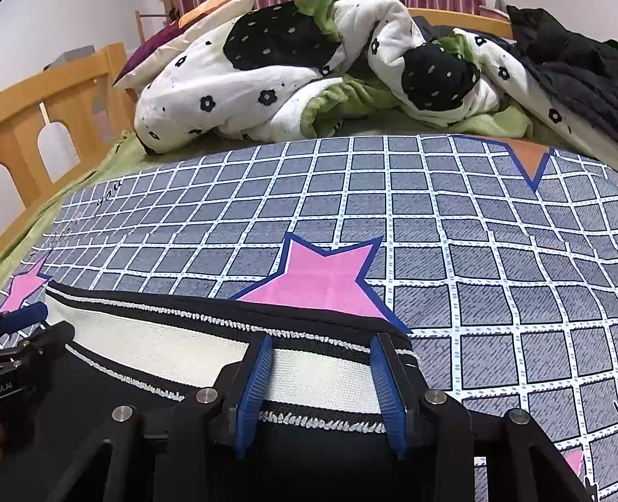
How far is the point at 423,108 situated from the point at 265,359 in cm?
42.5

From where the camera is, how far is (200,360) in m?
0.120

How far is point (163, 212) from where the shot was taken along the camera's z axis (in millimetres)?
333

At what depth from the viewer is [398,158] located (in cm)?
30.7

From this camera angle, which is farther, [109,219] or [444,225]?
[109,219]

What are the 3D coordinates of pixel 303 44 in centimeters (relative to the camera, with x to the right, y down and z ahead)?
(-1.1, -30.7, 35.2)

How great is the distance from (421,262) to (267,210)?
158mm

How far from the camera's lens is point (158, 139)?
0.479 meters

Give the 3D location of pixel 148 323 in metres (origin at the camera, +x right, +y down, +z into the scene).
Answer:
(-0.087, 0.038, 0.137)

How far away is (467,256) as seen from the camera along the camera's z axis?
0.193m

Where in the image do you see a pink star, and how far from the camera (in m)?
[321,278], 0.205 m

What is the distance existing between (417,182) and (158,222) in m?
0.296

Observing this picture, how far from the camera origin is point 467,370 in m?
0.133

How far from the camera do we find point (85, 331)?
0.463ft

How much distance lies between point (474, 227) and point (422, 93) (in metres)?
0.254

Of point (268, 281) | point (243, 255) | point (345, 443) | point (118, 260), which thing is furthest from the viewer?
point (118, 260)

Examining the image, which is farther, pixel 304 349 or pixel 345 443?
pixel 304 349

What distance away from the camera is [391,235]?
22.5 centimetres
